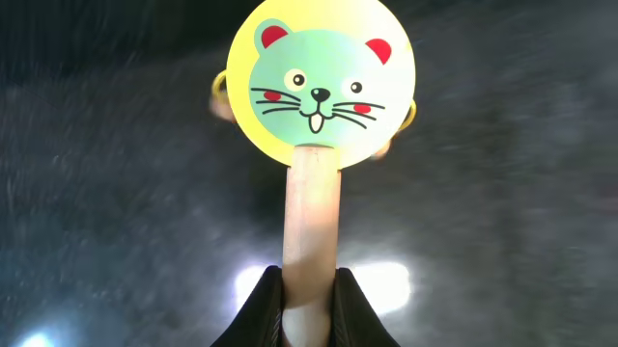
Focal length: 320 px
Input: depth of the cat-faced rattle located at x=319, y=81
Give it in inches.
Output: It's roughly 3.1 in from the lens.
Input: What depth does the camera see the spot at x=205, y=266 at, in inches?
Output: The depth is 8.1 in.
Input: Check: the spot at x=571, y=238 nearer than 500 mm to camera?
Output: Yep
